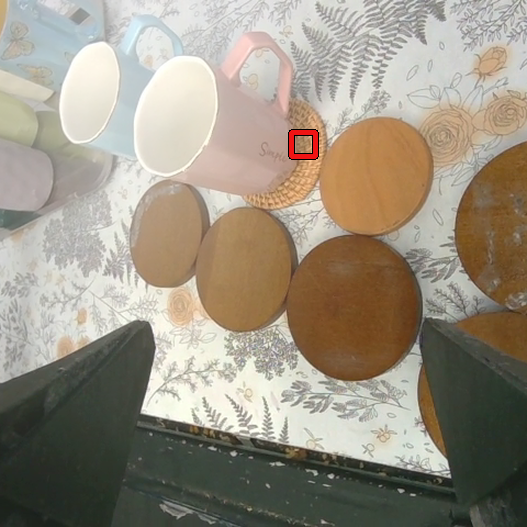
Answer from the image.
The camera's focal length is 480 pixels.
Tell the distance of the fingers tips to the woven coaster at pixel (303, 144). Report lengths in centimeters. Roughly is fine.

27 centimeters

